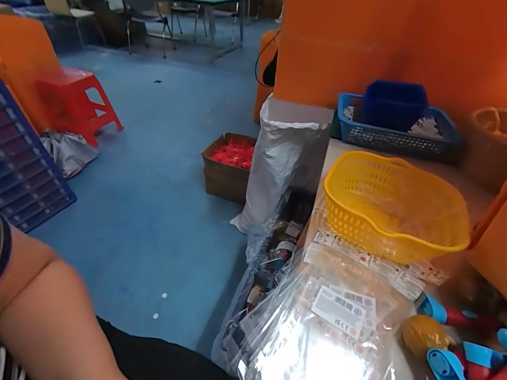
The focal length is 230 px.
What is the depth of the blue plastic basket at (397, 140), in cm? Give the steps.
Edge pixels: (337, 117), (463, 139)
Actual size ≈ 33.4 cm
Apparent size = √((463 − 337)² + (139 − 117)²) = 128 px
Depth = focal length × actual size / apparent size = 230 × 33.4 / 128 = 60.0 cm
